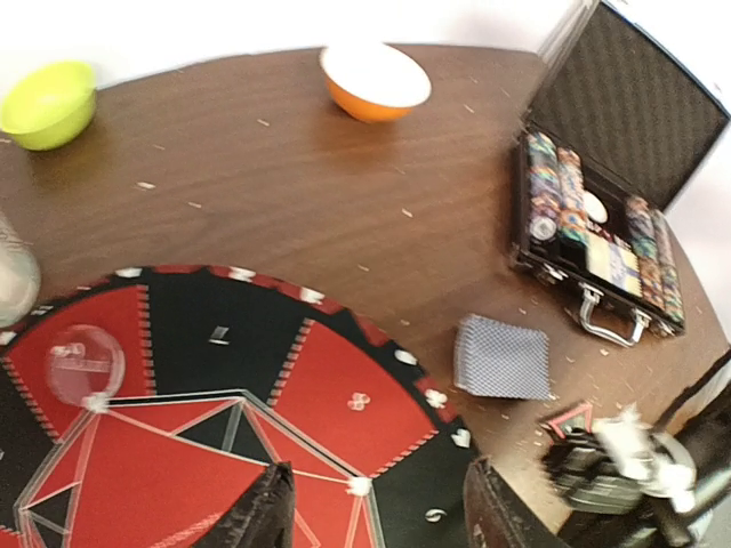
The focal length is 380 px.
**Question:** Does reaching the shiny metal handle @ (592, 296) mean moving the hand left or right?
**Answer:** right

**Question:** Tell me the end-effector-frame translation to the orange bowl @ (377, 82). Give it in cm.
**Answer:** 0.7 left / 13.0 up / 40.9 forward

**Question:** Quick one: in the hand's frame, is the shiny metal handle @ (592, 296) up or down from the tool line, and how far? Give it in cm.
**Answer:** 8.1 down

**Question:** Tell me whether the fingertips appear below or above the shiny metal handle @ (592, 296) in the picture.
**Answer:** Below.

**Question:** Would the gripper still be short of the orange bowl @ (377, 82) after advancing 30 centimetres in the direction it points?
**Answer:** Yes.

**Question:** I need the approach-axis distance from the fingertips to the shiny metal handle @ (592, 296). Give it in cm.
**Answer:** 27.5

